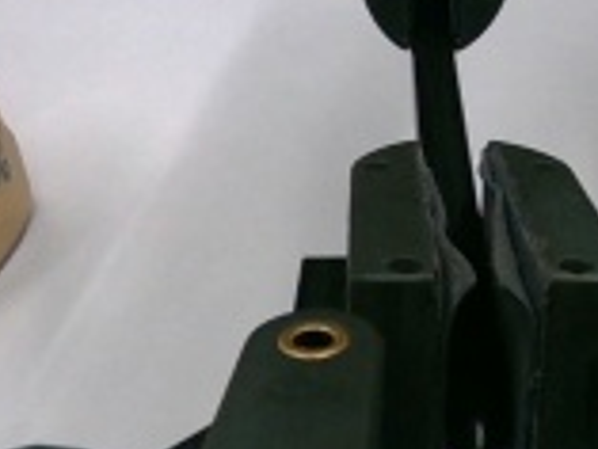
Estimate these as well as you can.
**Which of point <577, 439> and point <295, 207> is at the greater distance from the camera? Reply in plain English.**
That would be point <295, 207>.

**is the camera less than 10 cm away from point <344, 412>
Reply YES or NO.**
YES

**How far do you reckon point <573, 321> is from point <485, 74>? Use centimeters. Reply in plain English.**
I'd say 29 cm.

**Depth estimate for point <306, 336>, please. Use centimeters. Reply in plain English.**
About 8 cm.

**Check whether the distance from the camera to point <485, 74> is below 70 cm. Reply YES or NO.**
YES

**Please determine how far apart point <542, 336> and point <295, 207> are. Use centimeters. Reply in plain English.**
I get 22 cm.

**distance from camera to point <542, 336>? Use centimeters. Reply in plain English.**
Depth: 8 cm.

